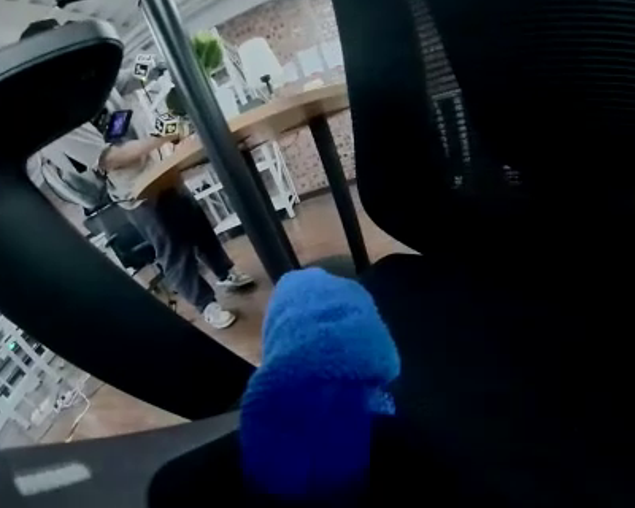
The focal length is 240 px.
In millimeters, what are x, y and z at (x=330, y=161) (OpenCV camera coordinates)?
(51, -347, 879)

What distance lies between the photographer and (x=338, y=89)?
0.46 m

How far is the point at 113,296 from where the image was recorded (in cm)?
9.6

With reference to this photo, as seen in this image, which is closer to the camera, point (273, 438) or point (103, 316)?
point (273, 438)

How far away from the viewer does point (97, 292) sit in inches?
3.52

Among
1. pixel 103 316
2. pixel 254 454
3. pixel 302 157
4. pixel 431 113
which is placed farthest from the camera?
pixel 302 157

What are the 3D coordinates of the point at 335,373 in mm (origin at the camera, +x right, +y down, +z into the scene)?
(6, 35, 64)

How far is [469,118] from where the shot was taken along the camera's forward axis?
0.379 feet

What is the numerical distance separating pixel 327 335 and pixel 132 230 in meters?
2.29

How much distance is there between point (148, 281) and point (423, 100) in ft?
8.27

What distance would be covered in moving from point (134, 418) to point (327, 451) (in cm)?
130.9

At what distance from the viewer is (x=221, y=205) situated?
105.12 inches

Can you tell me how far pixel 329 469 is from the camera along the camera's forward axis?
54mm

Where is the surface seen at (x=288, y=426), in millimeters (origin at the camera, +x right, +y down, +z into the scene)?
(-8, 49, 58)

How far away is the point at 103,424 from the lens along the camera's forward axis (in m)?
0.77

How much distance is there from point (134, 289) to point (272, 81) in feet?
3.36

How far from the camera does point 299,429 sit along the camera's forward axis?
0.189ft

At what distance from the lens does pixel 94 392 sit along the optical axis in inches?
39.35

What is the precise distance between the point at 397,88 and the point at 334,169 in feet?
2.62

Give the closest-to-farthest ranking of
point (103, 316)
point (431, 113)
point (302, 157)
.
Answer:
point (103, 316)
point (431, 113)
point (302, 157)

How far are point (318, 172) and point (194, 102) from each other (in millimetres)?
2330

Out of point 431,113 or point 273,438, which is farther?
point 431,113
